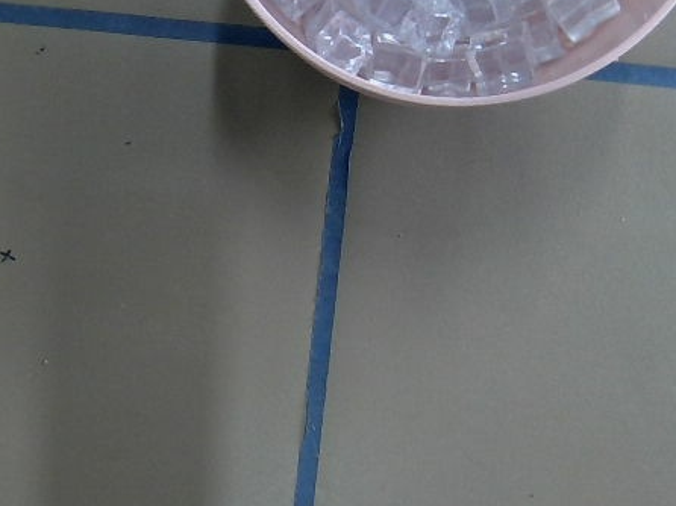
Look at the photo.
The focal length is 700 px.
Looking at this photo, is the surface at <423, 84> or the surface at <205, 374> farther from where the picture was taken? surface at <205, 374>
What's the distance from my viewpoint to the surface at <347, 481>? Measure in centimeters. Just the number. 36.3
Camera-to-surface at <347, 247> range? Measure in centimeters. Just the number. 36.3
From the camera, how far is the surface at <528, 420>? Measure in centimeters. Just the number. 36.8
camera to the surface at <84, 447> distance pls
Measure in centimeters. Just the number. 35.7
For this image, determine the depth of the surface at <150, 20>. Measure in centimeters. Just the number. 35.8
